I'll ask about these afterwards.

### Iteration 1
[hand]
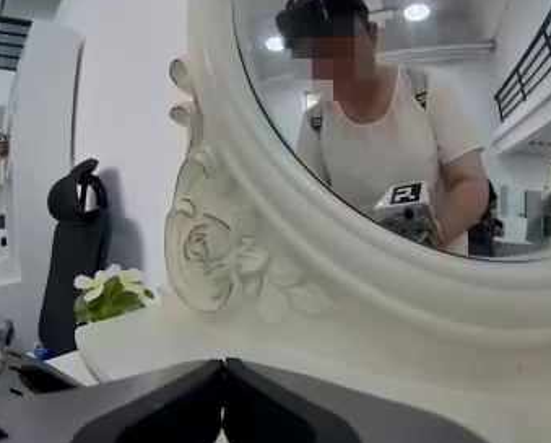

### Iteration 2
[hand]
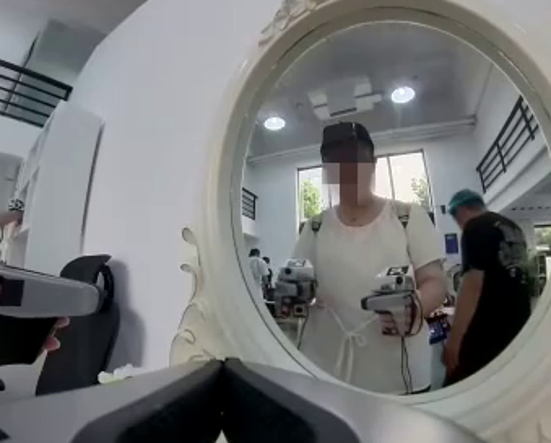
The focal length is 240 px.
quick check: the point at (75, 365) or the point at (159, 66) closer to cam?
point at (75, 365)
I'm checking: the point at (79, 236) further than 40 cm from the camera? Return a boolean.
True
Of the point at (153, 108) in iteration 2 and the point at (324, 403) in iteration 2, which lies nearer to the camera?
point at (324, 403) in iteration 2
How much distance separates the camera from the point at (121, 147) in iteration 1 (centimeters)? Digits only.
56.4
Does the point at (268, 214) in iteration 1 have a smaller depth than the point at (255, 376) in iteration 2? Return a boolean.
False
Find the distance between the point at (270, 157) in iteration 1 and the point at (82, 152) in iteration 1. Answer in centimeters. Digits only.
93.4
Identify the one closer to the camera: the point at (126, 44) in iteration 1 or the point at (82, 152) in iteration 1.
point at (126, 44) in iteration 1
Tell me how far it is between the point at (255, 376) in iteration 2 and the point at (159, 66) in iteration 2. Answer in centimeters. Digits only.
114.8
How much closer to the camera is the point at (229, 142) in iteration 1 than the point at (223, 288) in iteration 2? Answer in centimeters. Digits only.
11.0
